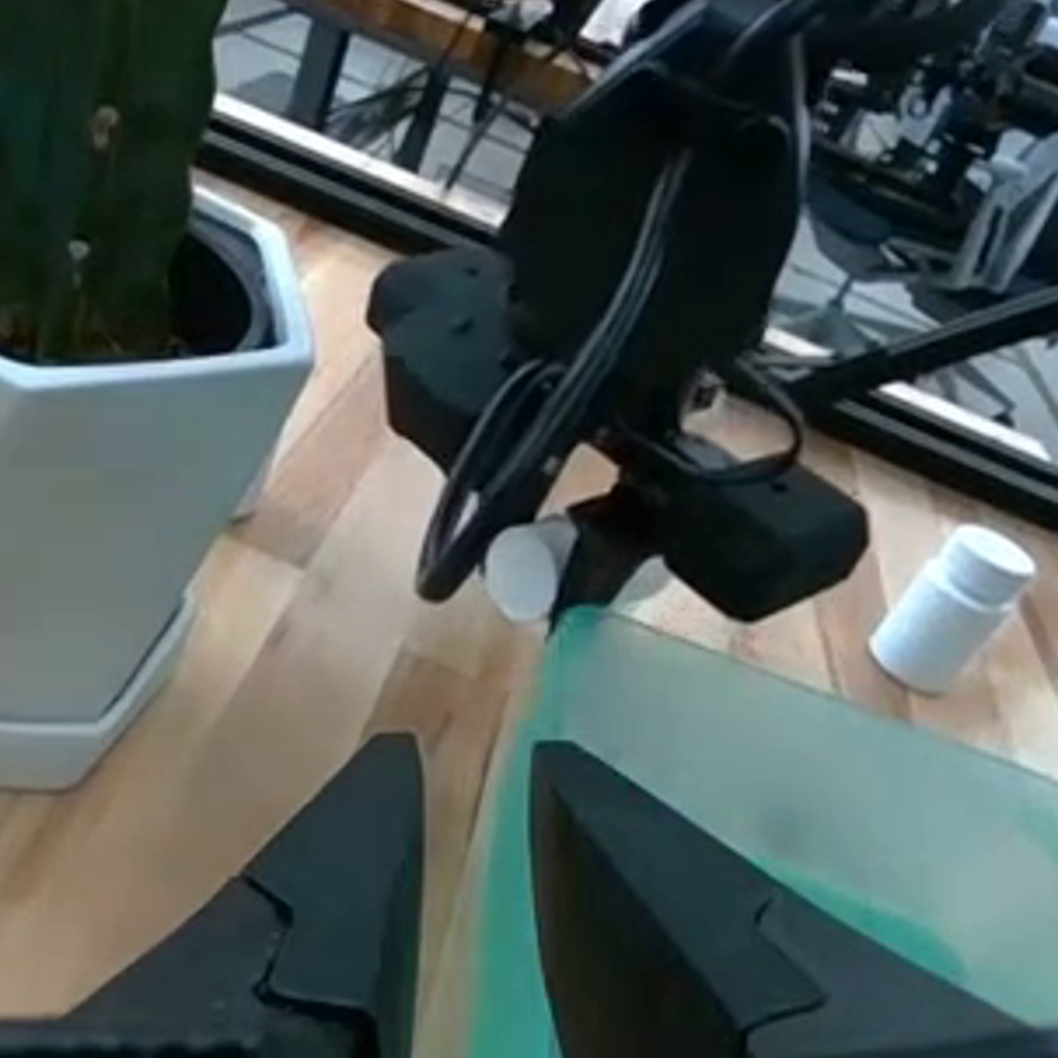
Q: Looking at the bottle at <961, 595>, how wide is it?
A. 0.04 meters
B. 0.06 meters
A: A. 0.04 meters
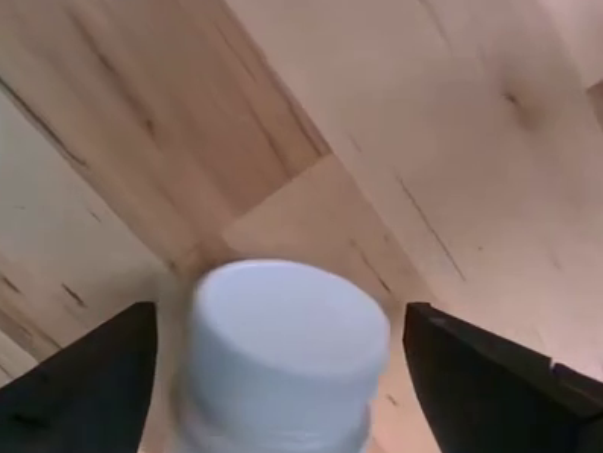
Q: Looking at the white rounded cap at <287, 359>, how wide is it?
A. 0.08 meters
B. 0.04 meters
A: B. 0.04 meters
